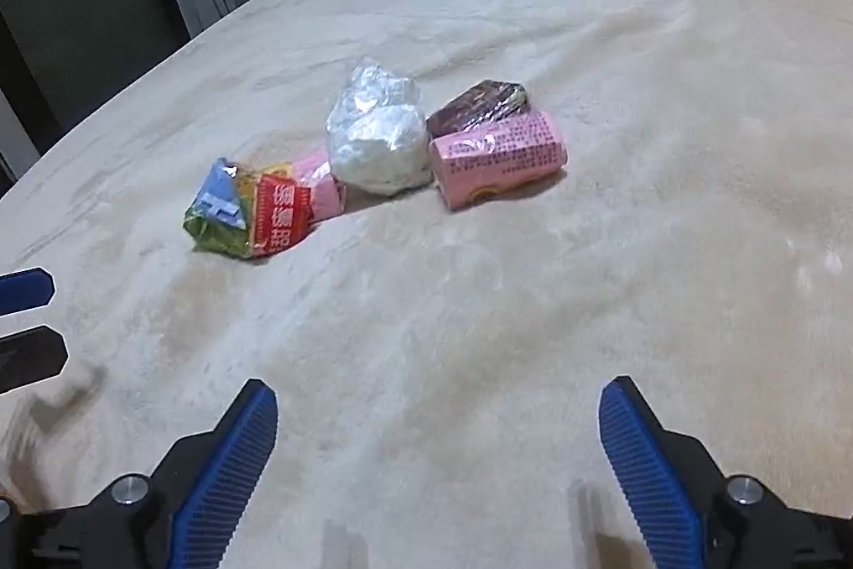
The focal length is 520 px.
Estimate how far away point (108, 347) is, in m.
0.251
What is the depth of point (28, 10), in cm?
95.0
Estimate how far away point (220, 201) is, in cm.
25.9
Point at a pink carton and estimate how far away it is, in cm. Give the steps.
Pixel: (489, 159)
Edge pixels: (435, 177), (559, 133)
Apparent size = √((559 - 435)² + (177 - 133)²) = 132 px
Real size ≈ 6.5 cm
Distance from the camera = focal length · real size / apparent size = 520 · 6.5 / 132 = 25.6 cm
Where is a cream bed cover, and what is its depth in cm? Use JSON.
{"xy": [829, 212], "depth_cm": 19.5}
